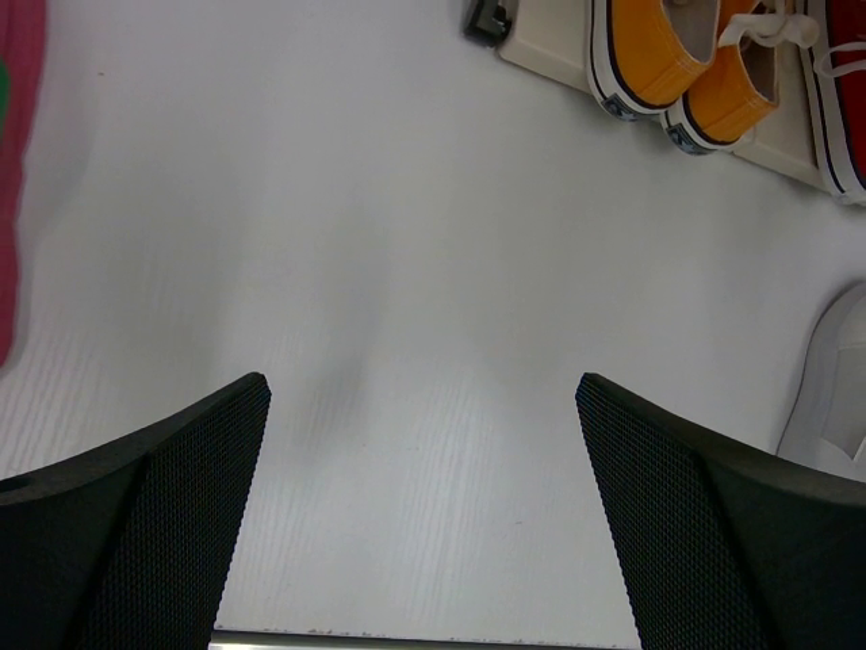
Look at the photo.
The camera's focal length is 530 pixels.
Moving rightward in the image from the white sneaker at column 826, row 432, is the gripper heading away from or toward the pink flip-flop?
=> away from
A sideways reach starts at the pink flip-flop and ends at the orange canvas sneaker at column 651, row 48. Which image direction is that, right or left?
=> right
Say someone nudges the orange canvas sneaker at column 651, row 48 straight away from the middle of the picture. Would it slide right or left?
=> right
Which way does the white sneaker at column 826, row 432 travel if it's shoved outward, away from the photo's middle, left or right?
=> right
